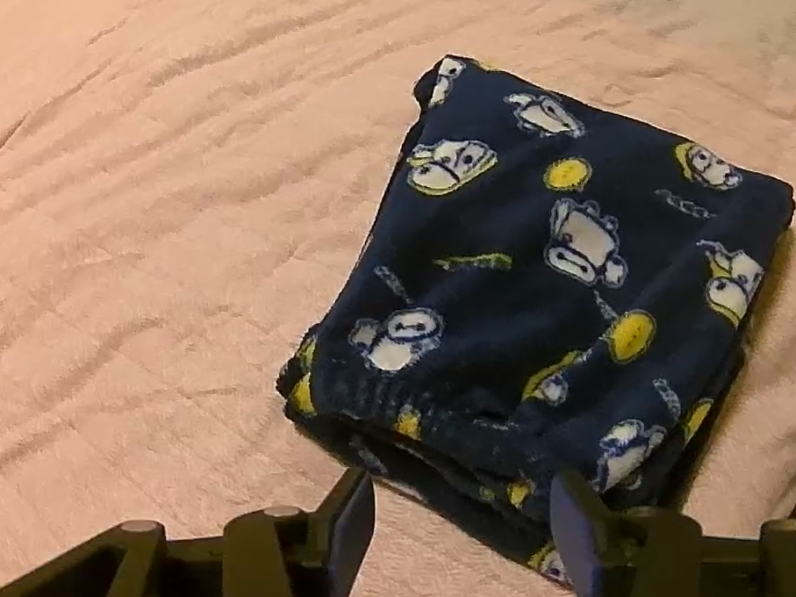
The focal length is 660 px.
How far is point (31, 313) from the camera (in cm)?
45.1
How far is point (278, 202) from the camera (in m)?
0.496
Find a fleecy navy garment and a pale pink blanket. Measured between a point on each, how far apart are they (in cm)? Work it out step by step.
Fleecy navy garment: at (546, 300), depth ≈ 37.3 cm
Pale pink blanket: at (63, 225), depth ≈ 49.3 cm
Gap in the image plane ≈ 40.3 cm
Depth gap = 49.3 − 37.3 = 12.0 cm
Straight-line distance = √(gap in the image plane² + depth gap²) = √(40.3² + 12.0²) = 42.0 cm
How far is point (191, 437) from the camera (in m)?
0.400
